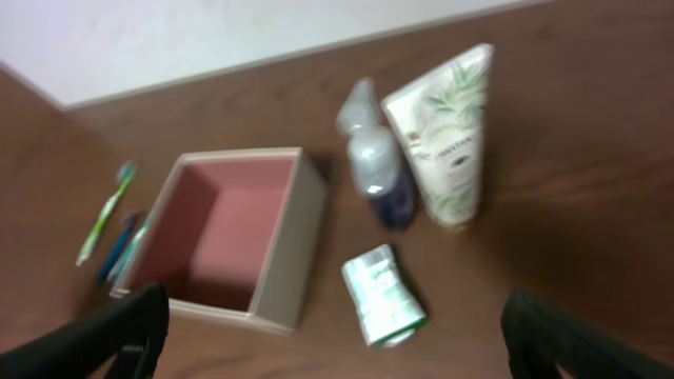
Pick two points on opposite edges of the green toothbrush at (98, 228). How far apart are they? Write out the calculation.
Actual span ≈ 20.0 cm
Opposite edges: (80, 265), (131, 162)
Span in pixels = sqrt((131 - 80)^2 + (265 - 162)^2) = 115 px
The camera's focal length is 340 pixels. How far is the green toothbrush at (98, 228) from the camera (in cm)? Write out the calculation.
Distance = focal length * actual span / span in pixels = 340 * 20.0 / 115 = 59.1 cm
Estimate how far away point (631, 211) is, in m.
0.322
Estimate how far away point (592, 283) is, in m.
0.303
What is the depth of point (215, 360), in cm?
39.4
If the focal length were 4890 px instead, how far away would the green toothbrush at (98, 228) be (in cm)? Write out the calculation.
Distance = focal length * actual span / span in pixels = 4890 * 20.0 / 115 = 850.4 cm
